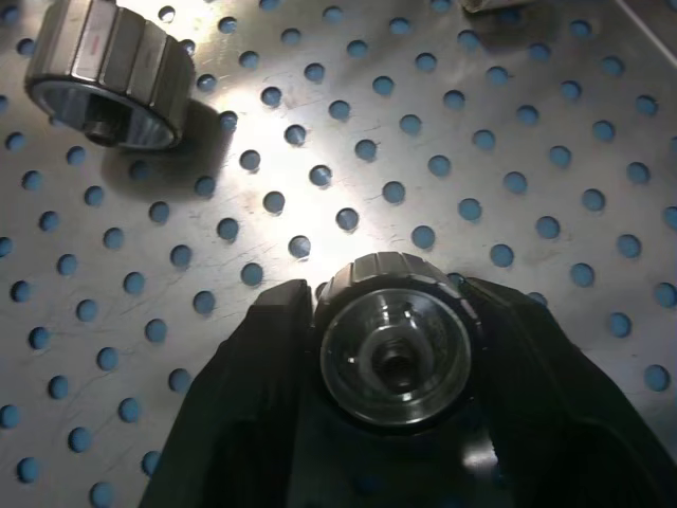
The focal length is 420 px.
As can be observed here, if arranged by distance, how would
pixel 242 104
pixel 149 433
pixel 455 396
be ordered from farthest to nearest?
pixel 242 104 > pixel 149 433 > pixel 455 396

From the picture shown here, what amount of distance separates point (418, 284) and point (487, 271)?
34 millimetres

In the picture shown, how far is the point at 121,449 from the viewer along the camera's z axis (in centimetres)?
10.7

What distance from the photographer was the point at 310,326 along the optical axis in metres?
0.10

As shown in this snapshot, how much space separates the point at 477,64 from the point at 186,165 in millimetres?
94

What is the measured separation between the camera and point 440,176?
119mm

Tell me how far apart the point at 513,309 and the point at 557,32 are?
9.8 centimetres

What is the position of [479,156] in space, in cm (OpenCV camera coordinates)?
(4.1, -3.0, 12.0)

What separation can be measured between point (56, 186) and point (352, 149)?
0.09 metres

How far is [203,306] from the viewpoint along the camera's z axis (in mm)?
114

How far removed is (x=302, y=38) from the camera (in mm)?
131

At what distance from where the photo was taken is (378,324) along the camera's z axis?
9.0 centimetres

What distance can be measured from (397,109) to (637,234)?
0.08 meters

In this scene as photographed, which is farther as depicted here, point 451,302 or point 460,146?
point 460,146

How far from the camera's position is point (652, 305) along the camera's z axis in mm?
109

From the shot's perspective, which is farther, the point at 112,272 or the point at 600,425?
the point at 112,272

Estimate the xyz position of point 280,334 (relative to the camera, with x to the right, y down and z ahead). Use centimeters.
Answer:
(-1.1, 1.5, 7.9)

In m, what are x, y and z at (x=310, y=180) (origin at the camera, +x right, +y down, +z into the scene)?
(-0.008, -0.023, 0.122)

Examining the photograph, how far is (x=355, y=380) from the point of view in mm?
90

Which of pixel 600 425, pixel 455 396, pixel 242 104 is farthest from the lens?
pixel 242 104

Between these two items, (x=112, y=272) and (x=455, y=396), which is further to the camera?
(x=112, y=272)

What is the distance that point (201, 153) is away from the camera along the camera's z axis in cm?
12.5
